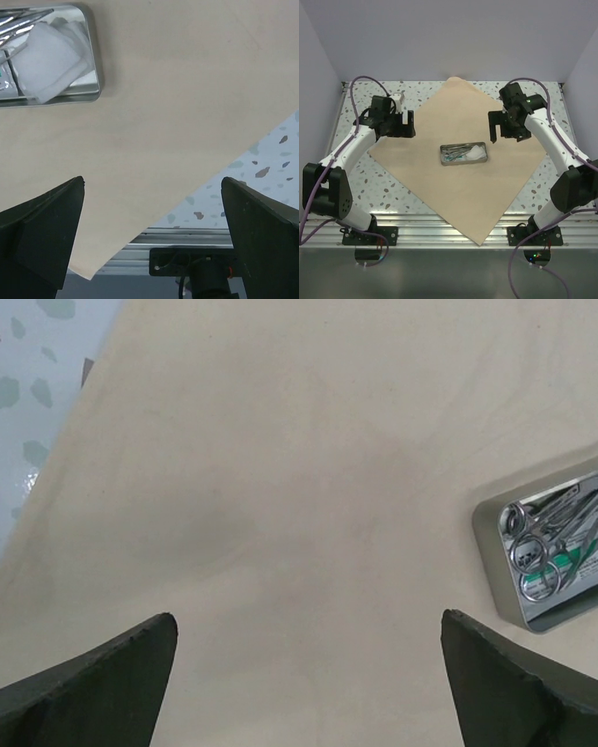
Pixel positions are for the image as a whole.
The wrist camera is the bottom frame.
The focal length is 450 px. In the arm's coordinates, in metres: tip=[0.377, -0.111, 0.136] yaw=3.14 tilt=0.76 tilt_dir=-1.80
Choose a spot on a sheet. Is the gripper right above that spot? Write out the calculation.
Sheet: pixel (303, 434)
Where the gripper would land: (274, 562)
Offset right in the image ≈ 0.017 m
Offset up in the image ≈ 0.075 m
Image right, in the arm's axes = (cos(yaw), sin(yaw)) = (cos(3.14), sin(3.14)) = (-1.000, 0.002)
Image up, in the arm's axes = (-sin(yaw), cos(yaw)) = (-0.002, -1.000)
Move = offset right · image right + offset up · image up = 0.017 · (-1.000, 0.002) + 0.075 · (-0.002, -1.000) = (-0.017, -0.075) m
Target = tip + move = (0.377, -0.111) + (-0.017, -0.075) = (0.360, -0.186) m
Distance to move = √((-0.017)² + (-0.075)²) = 0.077 m
Lined up (within 0.02 m)? 0.077 ≥ 0.02, so no
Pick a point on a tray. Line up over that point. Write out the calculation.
Tray: pixel (491, 531)
Where the gripper would land: (274, 562)
Offset right in the image ≈ 0.134 m
Offset up in the image ≈ 0.018 m
Image right, in the arm's axes = (cos(yaw), sin(yaw)) = (cos(3.14), sin(3.14)) = (-1.000, 0.002)
Image up, in the arm's axes = (-sin(yaw), cos(yaw)) = (-0.002, -1.000)
Move = offset right · image right + offset up · image up = 0.134 · (-1.000, 0.002) + 0.018 · (-0.002, -1.000) = (-0.134, -0.018) m
Target = tip + move = (0.377, -0.111) + (-0.134, -0.018) = (0.243, -0.129) m
Distance to move = √((-0.134)² + (-0.018)²) = 0.135 m
Lined up to begin with (within 0.02 m)? 0.135 ≥ 0.02, so no
